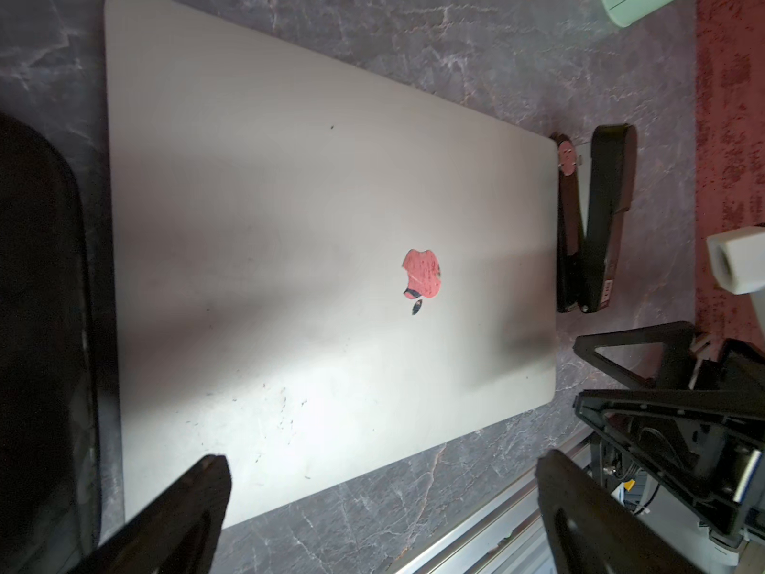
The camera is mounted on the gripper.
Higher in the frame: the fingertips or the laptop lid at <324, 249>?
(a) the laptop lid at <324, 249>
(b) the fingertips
(a)
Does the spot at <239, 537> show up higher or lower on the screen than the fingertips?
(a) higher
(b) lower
(b)
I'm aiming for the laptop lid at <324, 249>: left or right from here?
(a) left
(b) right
(a)
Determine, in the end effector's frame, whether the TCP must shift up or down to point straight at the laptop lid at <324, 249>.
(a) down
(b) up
(b)
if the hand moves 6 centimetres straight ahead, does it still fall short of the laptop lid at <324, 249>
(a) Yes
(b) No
(a)
